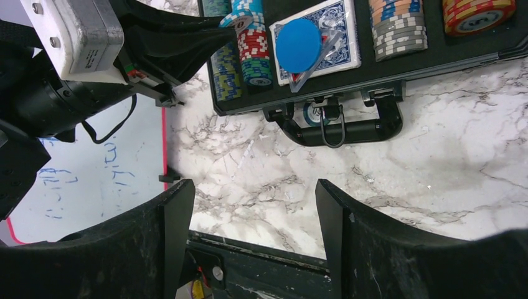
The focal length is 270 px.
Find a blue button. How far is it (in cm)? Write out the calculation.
Location: (299, 43)
Edge pixels: (298, 18), (298, 72)
Apparent span = 72 - 18 = 54 px
Physical span ~ 4.9 cm
Depth = focal length * physical span / apparent span = 270 * 4.9 / 54 = 24.5 cm
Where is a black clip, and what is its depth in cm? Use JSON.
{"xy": [325, 141], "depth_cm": 30.8}
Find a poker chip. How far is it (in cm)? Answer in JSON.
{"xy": [472, 17], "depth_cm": 18.5}
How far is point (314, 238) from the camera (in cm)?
37.2
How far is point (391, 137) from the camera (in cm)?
27.8
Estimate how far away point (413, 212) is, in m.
0.286
